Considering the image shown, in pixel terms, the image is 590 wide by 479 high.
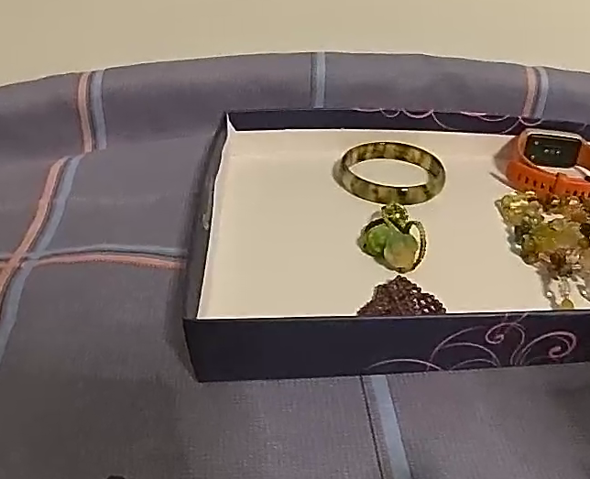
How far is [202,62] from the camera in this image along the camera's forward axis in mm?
400

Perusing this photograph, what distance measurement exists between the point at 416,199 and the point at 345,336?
5.19 inches

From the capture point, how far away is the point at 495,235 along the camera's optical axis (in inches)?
11.09

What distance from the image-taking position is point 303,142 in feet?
1.142

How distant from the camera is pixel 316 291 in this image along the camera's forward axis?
0.248 metres

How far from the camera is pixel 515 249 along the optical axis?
272 mm

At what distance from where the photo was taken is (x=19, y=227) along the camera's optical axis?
29.6cm

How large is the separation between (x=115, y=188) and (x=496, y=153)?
0.794 feet

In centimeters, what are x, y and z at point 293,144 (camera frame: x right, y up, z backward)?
(-0.2, 6.0, -34.8)

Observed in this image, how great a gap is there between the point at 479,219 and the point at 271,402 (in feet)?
0.528

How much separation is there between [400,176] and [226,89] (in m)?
0.151

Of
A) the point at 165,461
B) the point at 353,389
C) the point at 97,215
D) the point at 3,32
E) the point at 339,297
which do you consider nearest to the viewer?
the point at 165,461

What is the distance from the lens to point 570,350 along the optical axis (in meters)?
0.203

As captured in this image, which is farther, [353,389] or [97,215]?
[97,215]

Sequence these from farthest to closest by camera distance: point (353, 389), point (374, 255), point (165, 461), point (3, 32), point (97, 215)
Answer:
point (3, 32)
point (97, 215)
point (374, 255)
point (353, 389)
point (165, 461)

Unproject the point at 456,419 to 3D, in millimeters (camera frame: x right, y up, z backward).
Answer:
(58, -65, -190)

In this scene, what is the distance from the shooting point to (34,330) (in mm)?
229

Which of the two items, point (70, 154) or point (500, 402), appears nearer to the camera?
point (500, 402)

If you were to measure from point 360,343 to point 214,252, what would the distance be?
0.101 meters

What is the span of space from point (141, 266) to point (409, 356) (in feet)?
0.449

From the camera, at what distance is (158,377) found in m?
0.208

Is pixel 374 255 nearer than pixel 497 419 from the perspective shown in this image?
No

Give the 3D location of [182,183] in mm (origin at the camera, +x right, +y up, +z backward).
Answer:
(-67, 34, -329)
